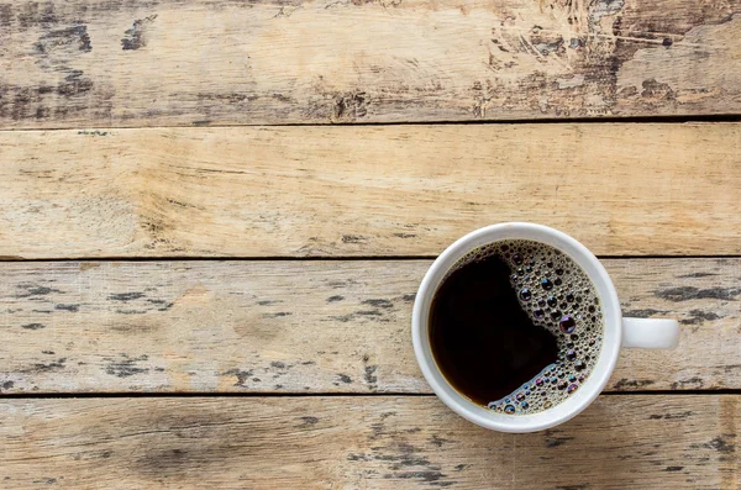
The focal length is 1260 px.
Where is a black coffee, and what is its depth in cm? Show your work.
Position in the image: (515, 326)
Opposite edges: (448, 272), (582, 382)
Size in the image = sqrt((582 - 448)^2 + (382 - 272)^2) = 173 px
Physical size ≈ 6.8 cm
Depth = focal length * physical size / size in the image = 1260 * 6.8 / 173 = 49.5 cm
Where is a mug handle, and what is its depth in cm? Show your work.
Position in the image: (650, 333)
Opposite edges: (623, 332), (678, 335)
Size in the image = sqrt((678 - 623)^2 + (335 - 332)^2) = 55 px
Physical size ≈ 2.1 cm
Depth = focal length * physical size / size in the image = 1260 * 2.1 / 55 = 48.1 cm
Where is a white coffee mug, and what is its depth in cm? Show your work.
Position in the image: (607, 354)
Opposite edges: (411, 325), (678, 335)
Size in the image = sqrt((678 - 411)^2 + (335 - 325)^2) = 267 px
Physical size ≈ 10.2 cm
Depth = focal length * physical size / size in the image = 1260 * 10.2 / 267 = 48.1 cm
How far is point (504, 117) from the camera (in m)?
0.53
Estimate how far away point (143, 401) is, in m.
0.52
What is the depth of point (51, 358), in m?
0.53
